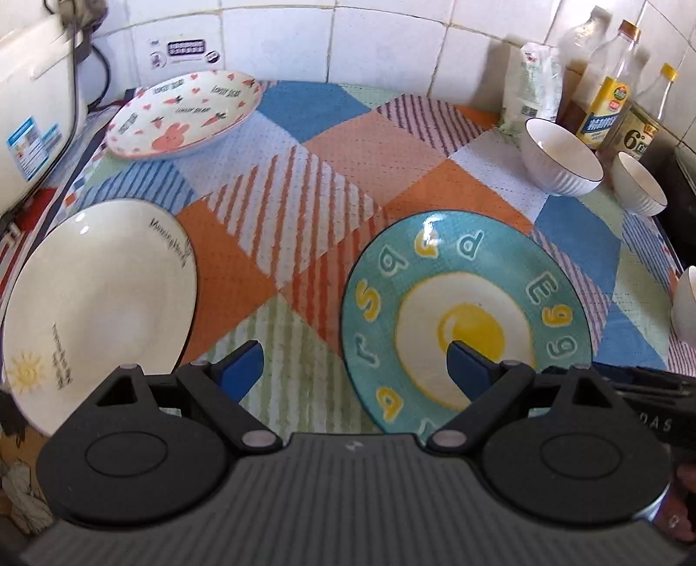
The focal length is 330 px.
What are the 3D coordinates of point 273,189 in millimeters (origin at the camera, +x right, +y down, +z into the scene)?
(-74, -76, 288)

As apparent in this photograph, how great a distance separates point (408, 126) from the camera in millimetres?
378

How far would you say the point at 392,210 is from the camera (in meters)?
0.291

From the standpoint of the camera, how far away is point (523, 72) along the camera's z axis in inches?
13.64

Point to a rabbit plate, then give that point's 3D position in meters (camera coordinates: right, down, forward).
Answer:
(187, 113), at (-0.213, -0.202, 0.343)

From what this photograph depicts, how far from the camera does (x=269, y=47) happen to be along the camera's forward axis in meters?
0.366

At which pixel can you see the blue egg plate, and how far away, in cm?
(466,261), 26.2 cm

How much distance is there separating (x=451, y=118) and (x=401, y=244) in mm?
275

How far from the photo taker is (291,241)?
0.259 metres

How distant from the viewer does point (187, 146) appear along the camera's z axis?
278 mm

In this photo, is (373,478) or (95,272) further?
(95,272)

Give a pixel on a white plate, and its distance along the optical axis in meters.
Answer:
[100, 301], 0.202 meters

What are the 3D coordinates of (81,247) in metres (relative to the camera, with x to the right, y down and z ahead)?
(-0.243, -0.021, 0.214)

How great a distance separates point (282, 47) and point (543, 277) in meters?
0.430

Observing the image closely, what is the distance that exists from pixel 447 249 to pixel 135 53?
0.525m

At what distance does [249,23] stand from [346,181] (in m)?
0.287

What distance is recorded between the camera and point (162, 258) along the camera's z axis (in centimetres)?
21.8

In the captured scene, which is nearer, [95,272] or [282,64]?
[95,272]

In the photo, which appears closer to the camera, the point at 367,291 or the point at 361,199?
the point at 367,291

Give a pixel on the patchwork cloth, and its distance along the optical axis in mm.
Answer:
(331, 144), 335 mm

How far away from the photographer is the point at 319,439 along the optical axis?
6.1 centimetres

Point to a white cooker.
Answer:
[35, 109]
